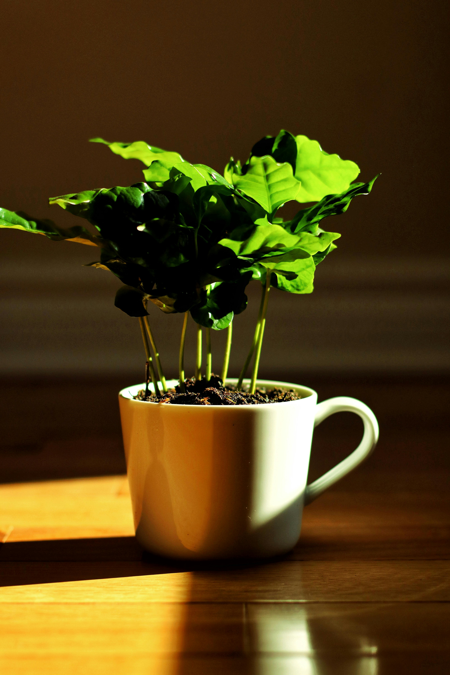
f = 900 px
What's the z-distance of point (215,469) from the camera? Round it.
Answer: Approximately 36 centimetres.
How far away from the viewer does the white ceramic mug sit? Round it.
Answer: Approximately 36 centimetres.
Point (273,190) — depth? Round it.
Answer: Approximately 36 centimetres.
